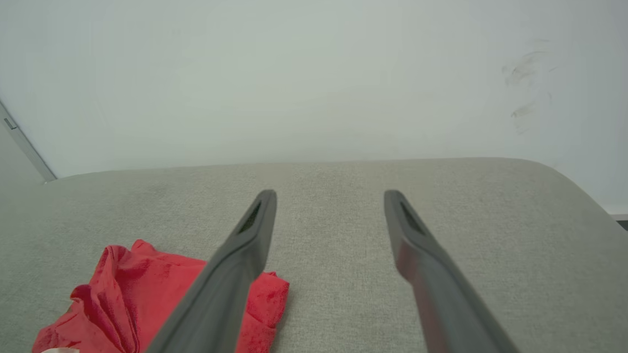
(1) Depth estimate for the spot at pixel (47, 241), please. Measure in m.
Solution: 0.409 meters
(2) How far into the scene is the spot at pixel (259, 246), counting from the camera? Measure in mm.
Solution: 84 millimeters
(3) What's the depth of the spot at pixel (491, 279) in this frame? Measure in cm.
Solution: 26.1 centimeters
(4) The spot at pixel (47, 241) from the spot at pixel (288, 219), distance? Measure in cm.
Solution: 37.5 centimeters
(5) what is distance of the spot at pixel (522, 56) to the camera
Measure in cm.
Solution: 52.4 centimeters
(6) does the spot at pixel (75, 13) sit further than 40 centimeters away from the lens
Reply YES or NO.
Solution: YES
